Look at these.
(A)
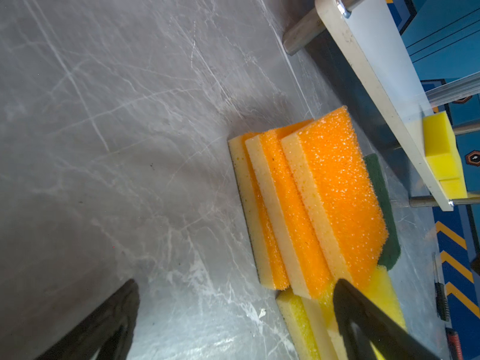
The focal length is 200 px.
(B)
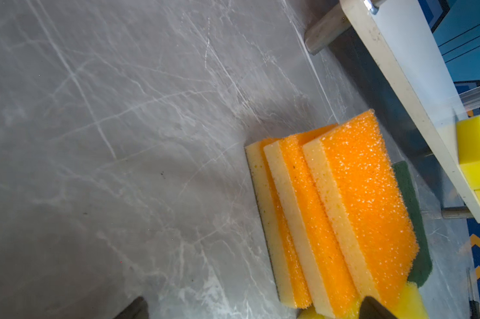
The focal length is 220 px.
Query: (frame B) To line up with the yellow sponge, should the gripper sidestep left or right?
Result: Right.
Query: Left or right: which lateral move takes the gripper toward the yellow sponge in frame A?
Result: Right.
